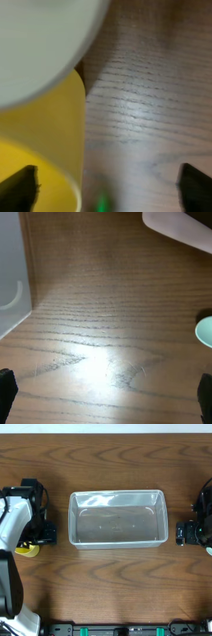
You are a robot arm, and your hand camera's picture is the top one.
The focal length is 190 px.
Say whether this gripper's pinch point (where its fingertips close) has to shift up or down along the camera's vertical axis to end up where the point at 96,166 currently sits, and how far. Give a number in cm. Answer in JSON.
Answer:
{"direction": "down", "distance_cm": 2.8}

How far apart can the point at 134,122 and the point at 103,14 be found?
0.278ft

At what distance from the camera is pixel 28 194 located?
0.09 m

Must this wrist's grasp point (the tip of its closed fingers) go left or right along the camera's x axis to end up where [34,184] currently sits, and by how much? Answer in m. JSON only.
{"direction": "left", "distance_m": 0.034}

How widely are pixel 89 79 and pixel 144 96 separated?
0.04 meters

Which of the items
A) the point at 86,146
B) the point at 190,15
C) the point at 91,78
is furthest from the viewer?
the point at 86,146

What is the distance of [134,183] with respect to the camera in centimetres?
20.5

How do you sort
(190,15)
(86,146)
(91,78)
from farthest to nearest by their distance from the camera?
(86,146)
(91,78)
(190,15)

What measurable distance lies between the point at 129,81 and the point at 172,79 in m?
0.03

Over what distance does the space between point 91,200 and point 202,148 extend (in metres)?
0.14

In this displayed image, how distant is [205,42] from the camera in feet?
0.39

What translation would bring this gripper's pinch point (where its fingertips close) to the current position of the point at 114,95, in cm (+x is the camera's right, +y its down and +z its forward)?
(0.8, -4.2, 4.9)

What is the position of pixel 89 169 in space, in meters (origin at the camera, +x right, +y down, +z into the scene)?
(-0.017, 0.066, 0.197)

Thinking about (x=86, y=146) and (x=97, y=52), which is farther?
(x=86, y=146)

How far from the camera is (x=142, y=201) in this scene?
225 mm

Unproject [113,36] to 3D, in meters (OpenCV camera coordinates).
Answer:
(0.005, -0.043, 0.120)

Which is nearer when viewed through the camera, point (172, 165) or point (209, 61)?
point (209, 61)

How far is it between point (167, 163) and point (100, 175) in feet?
0.23

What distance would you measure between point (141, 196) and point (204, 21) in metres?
0.19

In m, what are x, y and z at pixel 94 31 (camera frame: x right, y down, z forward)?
(-0.007, -0.046, 0.119)

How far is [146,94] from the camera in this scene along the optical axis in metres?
0.14

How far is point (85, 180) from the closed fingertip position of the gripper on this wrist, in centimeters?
12.4

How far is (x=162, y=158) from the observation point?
180mm

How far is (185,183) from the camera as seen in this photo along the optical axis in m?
0.09

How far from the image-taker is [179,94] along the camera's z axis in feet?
0.46

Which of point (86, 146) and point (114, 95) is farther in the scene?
point (86, 146)

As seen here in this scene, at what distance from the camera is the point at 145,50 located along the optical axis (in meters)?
0.12
